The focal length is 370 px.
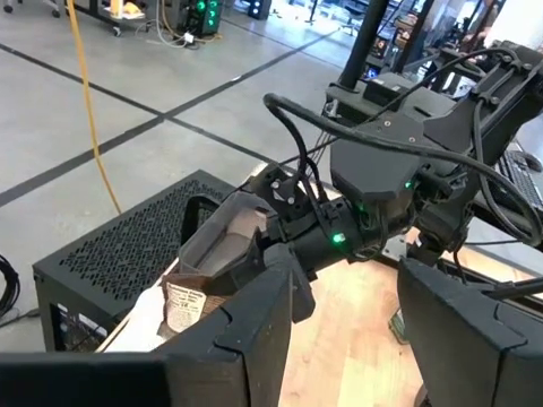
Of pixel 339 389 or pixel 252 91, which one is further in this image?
pixel 252 91

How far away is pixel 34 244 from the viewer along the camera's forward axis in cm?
157.1

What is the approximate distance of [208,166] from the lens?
236.7 centimetres

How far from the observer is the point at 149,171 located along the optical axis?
216.9cm

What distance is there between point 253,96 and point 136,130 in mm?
1325

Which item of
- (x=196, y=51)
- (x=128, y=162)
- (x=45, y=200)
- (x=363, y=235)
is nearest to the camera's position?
(x=363, y=235)

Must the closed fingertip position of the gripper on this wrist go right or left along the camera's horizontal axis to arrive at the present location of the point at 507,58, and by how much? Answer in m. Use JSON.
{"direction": "right", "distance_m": 0.243}

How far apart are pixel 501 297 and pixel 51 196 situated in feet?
6.167

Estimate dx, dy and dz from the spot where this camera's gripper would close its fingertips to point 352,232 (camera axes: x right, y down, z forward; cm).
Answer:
(5.1, 0.5, 21.4)

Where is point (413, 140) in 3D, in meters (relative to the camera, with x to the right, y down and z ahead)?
(0.105, -0.046, 0.262)

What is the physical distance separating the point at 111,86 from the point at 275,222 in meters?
2.933

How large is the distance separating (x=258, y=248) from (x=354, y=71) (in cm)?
84.8

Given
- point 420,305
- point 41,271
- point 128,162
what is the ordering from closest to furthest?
point 420,305 → point 41,271 → point 128,162

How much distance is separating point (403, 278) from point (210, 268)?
49.0cm

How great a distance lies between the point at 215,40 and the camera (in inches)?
180.48

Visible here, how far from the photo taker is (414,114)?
1.033 m

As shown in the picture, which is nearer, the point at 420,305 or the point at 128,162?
the point at 420,305

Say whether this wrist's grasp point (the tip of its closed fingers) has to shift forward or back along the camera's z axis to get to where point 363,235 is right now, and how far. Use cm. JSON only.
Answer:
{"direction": "forward", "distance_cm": 21.5}

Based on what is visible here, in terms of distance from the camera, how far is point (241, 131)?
2841 millimetres

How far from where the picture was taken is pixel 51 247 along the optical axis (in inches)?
62.22

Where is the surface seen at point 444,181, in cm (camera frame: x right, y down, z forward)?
(15.2, -2.0, 31.0)

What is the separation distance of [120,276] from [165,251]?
12.6cm

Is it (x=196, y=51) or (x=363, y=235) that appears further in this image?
(x=196, y=51)

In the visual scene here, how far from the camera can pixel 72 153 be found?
2.121 meters

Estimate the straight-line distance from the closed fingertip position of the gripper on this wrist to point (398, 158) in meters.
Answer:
0.176

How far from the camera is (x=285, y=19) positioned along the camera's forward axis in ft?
18.228

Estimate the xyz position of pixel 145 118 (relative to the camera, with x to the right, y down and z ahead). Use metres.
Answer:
(-0.870, -0.594, 2.652)
